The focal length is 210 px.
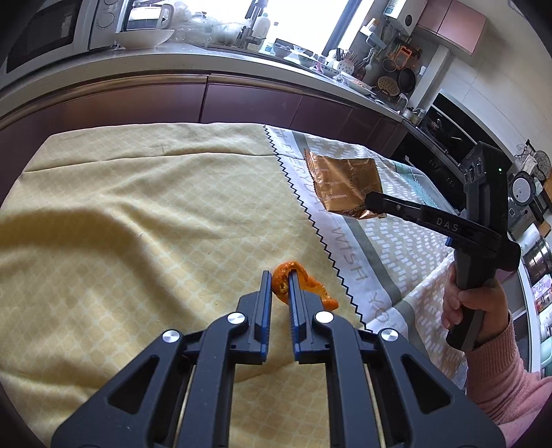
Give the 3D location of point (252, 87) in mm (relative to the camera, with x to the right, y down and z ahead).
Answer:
(-70, -373, 498)

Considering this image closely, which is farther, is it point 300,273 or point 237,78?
point 237,78

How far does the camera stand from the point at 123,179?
0.167 meters

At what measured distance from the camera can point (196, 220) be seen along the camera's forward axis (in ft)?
0.564

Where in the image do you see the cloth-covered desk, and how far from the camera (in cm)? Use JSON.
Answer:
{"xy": [137, 220], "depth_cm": 14.2}

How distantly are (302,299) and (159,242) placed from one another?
0.382 ft

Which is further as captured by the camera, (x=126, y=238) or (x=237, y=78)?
(x=237, y=78)

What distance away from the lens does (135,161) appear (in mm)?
187

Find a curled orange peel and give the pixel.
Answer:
(303, 284)

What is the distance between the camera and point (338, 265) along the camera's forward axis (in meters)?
0.200

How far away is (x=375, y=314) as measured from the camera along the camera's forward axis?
17.4 cm

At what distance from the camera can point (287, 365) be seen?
120mm

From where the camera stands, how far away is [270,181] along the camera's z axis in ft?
0.809

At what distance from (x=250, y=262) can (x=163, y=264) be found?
0.068m

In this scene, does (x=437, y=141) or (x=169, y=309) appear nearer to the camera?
(x=169, y=309)

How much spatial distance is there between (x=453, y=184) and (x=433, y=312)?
1344mm

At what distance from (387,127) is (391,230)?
122.7cm

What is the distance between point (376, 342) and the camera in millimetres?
63

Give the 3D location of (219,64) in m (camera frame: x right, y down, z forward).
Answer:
(-0.139, -0.380, 0.393)
